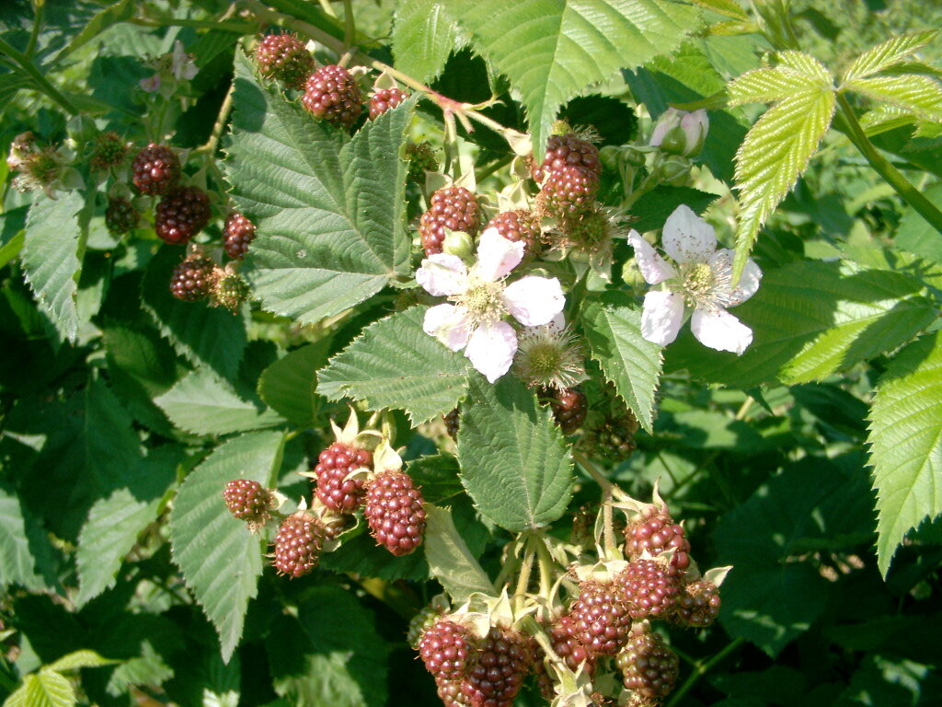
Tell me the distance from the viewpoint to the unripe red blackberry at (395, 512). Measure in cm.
28.4 centimetres
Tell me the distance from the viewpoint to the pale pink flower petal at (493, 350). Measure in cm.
29.1 centimetres
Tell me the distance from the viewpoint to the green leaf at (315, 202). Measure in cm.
31.9 centimetres
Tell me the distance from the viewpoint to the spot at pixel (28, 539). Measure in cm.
39.5 centimetres
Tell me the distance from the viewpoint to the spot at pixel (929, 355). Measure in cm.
32.4 centimetres
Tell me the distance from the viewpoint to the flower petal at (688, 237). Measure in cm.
30.5 centimetres
